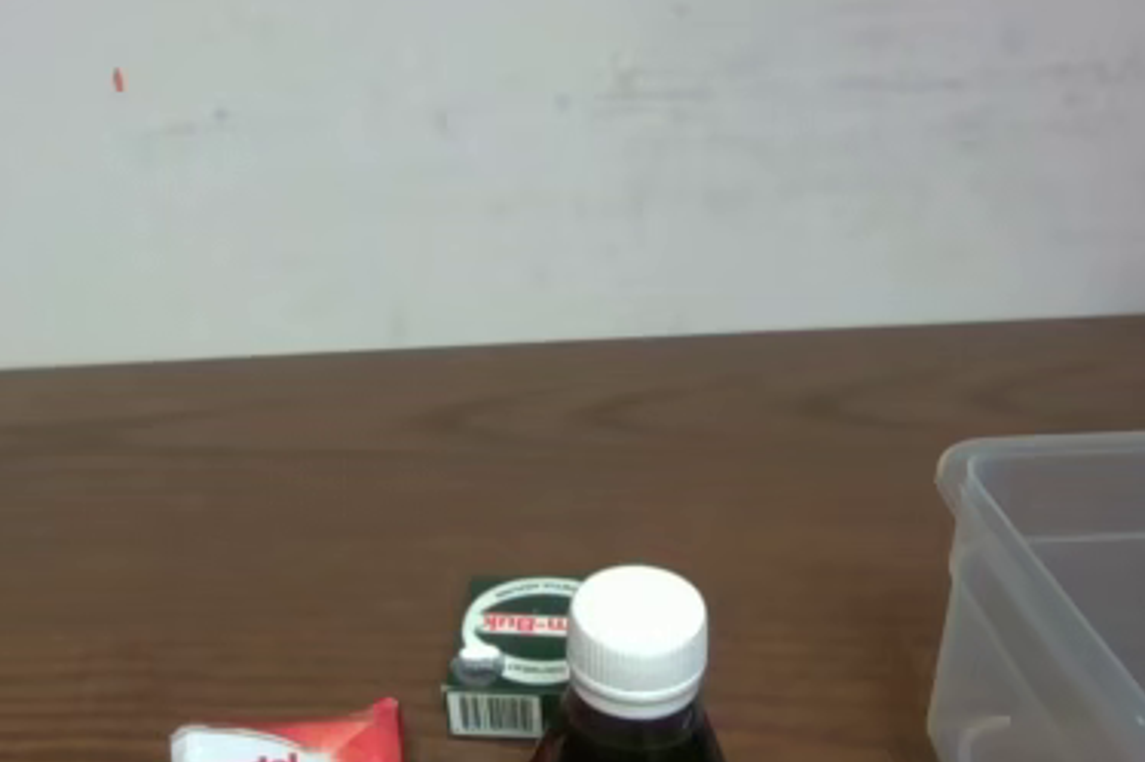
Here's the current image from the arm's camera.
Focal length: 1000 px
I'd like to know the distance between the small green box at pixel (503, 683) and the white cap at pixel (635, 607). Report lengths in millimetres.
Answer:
117
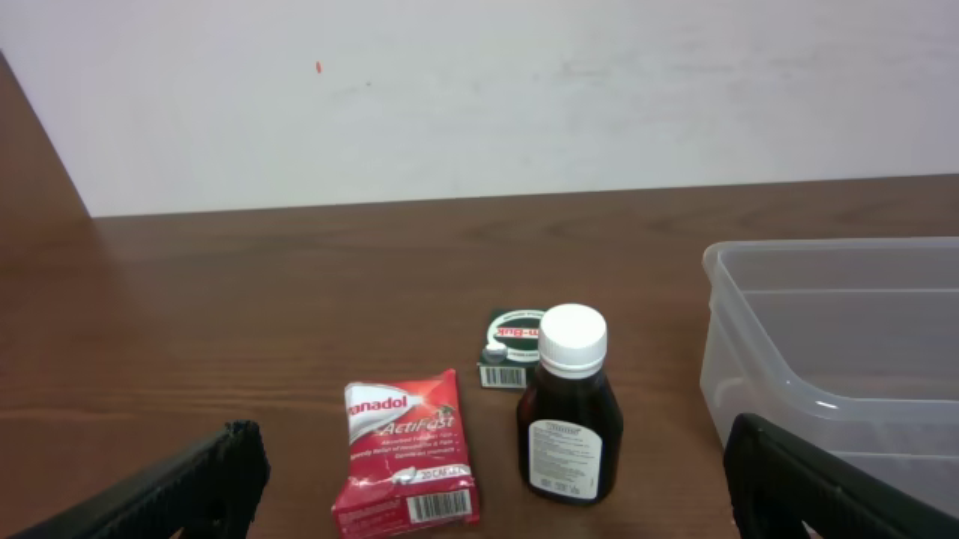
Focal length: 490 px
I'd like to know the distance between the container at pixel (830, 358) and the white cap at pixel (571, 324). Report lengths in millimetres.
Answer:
225
